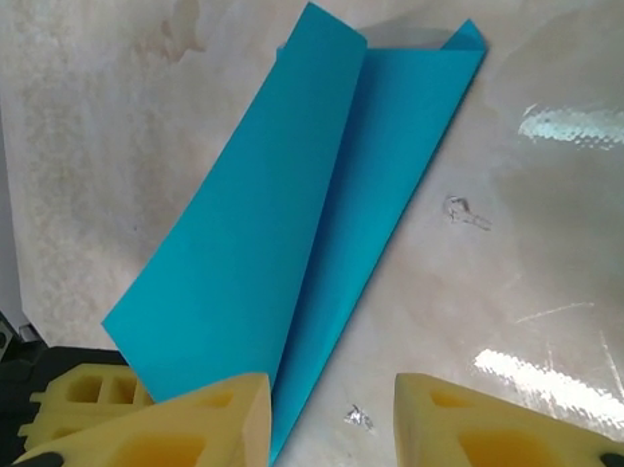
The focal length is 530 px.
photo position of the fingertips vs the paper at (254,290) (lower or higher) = lower
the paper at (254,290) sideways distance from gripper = left 2cm
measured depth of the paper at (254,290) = 15cm
